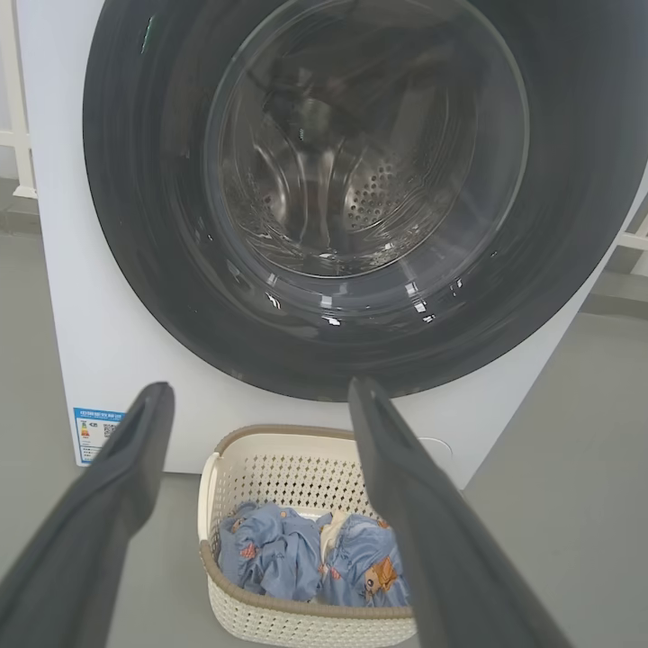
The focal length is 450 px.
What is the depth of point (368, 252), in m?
0.497
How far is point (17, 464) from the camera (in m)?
0.607
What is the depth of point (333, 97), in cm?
40.6
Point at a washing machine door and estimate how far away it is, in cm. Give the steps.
Pixel: (130, 179)
Edge pixels: (93, 201), (632, 201)
Apparent size = 632 − 93 = 539 px
Real size ≈ 46.7 cm
Distance from the camera = focal length × real size / apparent size = 450 × 46.7 / 539 = 39.0 cm
